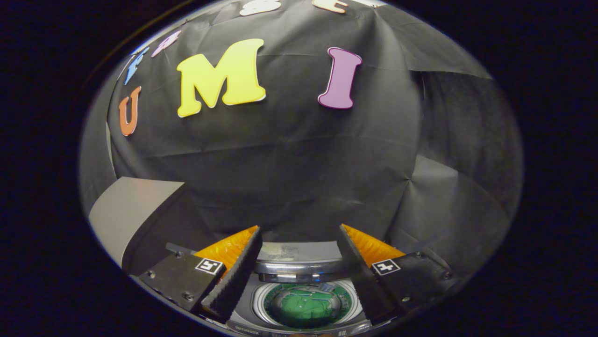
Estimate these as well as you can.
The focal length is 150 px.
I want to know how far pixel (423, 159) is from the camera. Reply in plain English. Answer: The depth is 17.4 in.
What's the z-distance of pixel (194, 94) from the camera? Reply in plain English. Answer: 13.9 in, roughly.
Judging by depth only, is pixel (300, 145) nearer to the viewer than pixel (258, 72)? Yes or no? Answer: No.
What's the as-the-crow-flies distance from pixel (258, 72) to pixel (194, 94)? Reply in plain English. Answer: I'd say 9.8 in.
